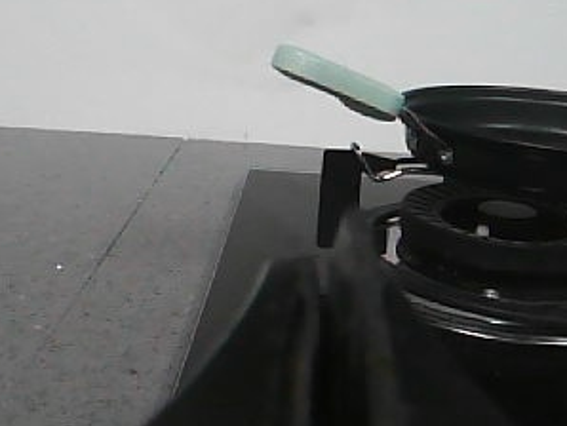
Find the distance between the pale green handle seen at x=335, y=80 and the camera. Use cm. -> 40.1
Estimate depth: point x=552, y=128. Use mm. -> 527
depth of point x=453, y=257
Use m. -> 0.441
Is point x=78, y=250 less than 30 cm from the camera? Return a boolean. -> false
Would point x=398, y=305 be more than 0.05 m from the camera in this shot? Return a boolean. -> true
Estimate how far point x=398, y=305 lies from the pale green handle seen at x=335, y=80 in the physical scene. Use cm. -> 29.9
